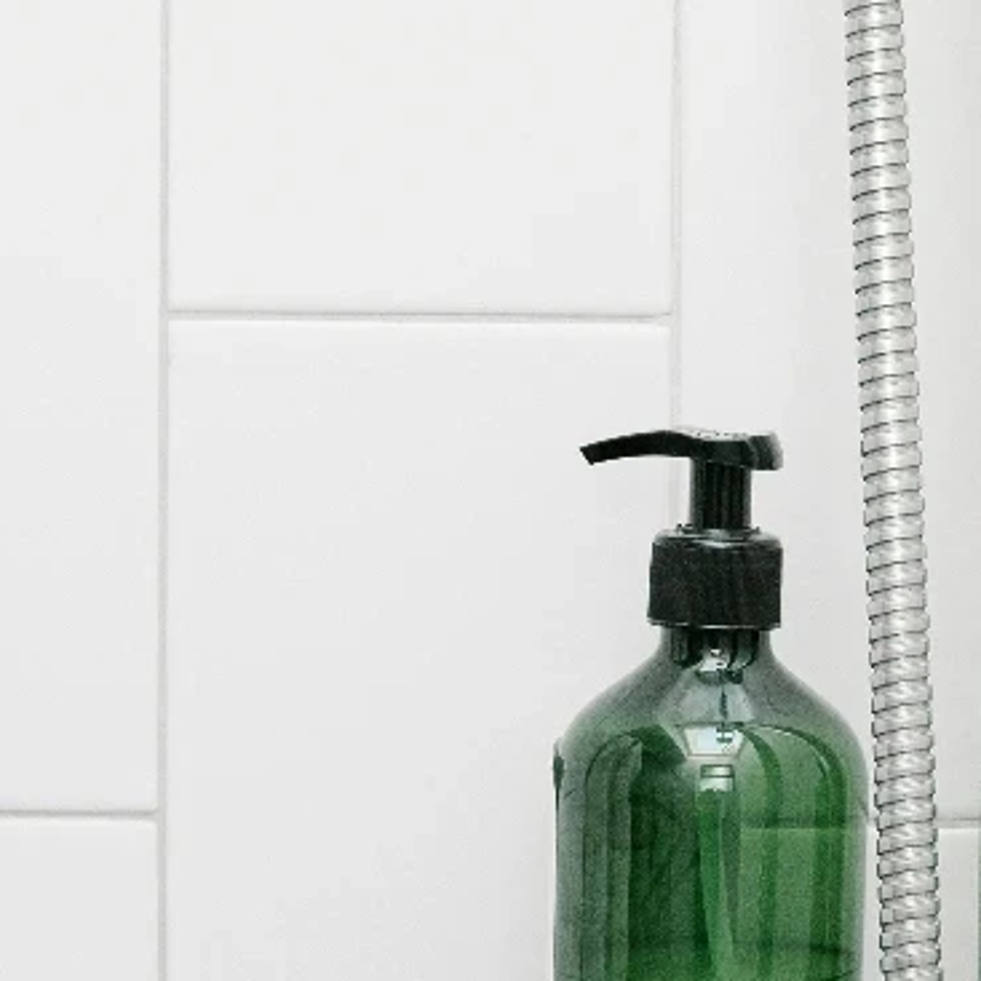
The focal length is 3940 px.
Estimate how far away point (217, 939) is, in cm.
109.9
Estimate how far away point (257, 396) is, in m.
1.091
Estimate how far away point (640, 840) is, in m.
1.003
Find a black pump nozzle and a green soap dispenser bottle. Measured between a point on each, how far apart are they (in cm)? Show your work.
Black pump nozzle: at (712, 533), depth: about 100.8 cm
Green soap dispenser bottle: at (709, 859), depth: about 100.1 cm
Gap across the image: about 8.3 cm
Depth gap = 100.8 - 100.1 = 0.7 cm
Straight-line distance = sqrt(gap across the image^2 + depth gap^2) = sqrt(8.3^2 + 0.7^2) = 8.3 cm
